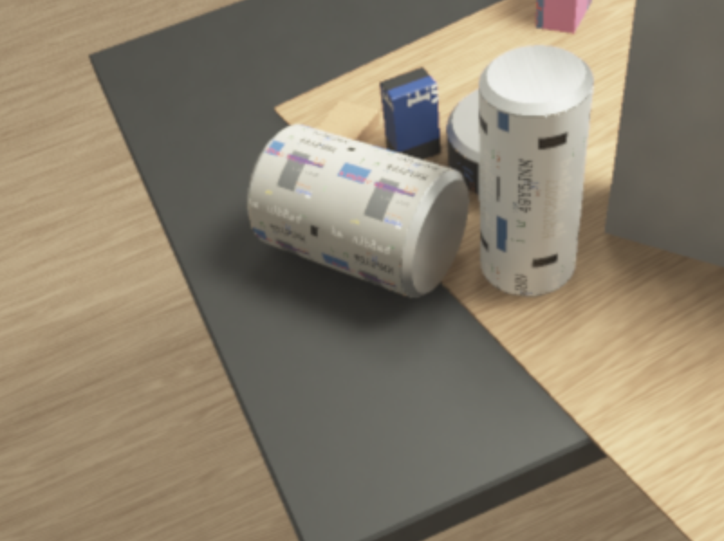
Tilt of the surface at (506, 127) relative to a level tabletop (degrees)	90 deg
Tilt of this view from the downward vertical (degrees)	43 deg
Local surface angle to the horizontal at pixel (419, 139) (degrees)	90 deg
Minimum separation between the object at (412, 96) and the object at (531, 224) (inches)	3 inches
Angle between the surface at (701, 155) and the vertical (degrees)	0 deg
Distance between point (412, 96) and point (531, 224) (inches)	5 inches
